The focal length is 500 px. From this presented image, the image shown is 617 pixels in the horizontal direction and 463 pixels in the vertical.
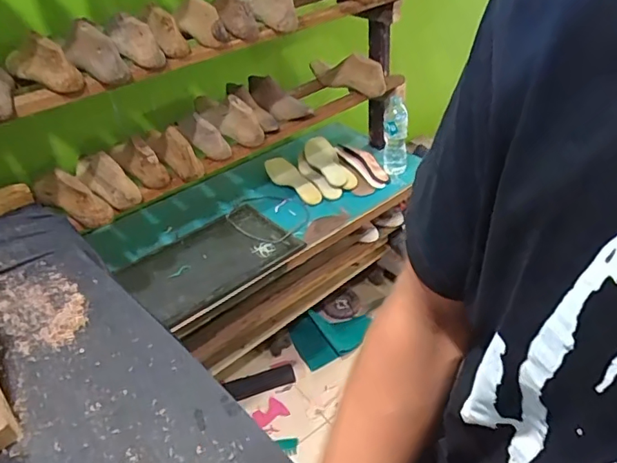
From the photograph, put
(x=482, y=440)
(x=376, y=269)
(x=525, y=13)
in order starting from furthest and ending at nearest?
(x=376, y=269), (x=482, y=440), (x=525, y=13)

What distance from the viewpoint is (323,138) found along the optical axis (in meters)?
1.543

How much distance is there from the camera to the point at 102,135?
4.055 feet

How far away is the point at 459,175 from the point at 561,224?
89mm

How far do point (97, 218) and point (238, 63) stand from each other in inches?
25.97

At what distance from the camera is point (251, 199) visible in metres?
1.419

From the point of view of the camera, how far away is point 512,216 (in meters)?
0.249

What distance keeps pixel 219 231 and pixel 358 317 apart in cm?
78.1

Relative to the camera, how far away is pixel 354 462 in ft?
1.228

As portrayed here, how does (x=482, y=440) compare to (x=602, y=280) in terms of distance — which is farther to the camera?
(x=482, y=440)

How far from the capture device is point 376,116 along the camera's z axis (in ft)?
5.047

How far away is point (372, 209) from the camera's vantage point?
137.0 centimetres

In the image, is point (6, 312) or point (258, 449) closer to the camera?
point (258, 449)

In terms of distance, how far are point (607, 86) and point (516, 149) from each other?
4.7 centimetres

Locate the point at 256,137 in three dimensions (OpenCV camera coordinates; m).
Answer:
(-0.112, -0.206, 1.099)

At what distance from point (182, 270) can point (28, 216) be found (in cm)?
36.3

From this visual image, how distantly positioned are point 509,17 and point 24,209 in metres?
0.914

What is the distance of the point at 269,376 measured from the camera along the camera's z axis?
169.0cm

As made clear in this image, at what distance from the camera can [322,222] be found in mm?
1302

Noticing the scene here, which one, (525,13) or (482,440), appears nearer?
(525,13)

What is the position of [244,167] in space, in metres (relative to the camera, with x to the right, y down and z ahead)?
(-0.182, -0.179, 1.422)

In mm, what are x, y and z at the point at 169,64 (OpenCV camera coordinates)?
(-254, -305, 919)

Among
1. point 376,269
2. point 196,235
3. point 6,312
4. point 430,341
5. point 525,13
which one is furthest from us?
point 376,269
